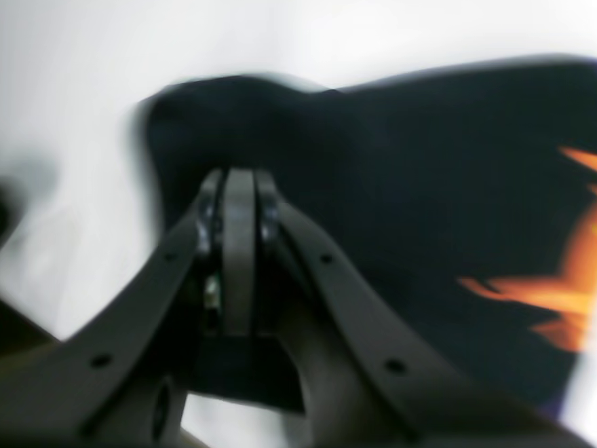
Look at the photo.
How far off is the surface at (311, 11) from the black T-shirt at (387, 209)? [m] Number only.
0.131
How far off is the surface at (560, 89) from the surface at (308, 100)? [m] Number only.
0.125
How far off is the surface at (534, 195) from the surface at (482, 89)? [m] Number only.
0.061
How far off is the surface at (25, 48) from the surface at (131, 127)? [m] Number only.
0.157
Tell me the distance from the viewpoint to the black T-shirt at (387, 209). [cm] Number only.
21.8
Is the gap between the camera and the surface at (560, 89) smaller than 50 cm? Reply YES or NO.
YES.
